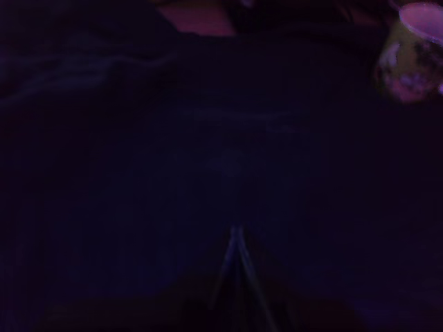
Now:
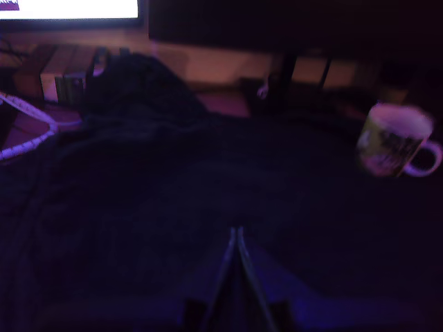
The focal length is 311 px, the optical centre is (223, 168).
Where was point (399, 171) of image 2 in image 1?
[432, 93]
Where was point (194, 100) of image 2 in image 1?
[157, 17]
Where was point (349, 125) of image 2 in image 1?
[365, 36]
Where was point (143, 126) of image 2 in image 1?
[87, 66]
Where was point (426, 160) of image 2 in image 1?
out of view
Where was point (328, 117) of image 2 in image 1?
[337, 27]
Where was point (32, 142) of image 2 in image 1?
out of view
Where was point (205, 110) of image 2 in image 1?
[174, 30]
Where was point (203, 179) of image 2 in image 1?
[185, 135]
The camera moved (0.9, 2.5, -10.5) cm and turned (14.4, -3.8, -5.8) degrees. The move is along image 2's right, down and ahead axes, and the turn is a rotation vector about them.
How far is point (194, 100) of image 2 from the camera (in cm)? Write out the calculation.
In image 1: (157, 17)
Lens distortion: small
With the camera's turn undone = (157, 17) rotated by (-14.4, 3.8, 5.8) degrees = (193, 101)
Shift in x = 193 - 194 = -1 px, too small to triangulate
Estimated depth ≈ 50.6 cm
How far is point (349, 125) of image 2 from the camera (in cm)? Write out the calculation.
In image 1: (365, 36)
Lens distortion: small
With the camera's turn undone = (365, 36) rotated by (-14.4, 3.8, 5.8) degrees = (389, 133)
Shift in x = 389 - 349 = 40 px
Pixels from centre = 389 - 223 = 166 px
Depth = (focal length · move right - pixels from centre · move ahead) / shift = (311 · 0.9 - 166 · (-10.5)) / 40 = (279.9 - (-1743)) / 40 = 2022.9 / 40 = 50.6 cm
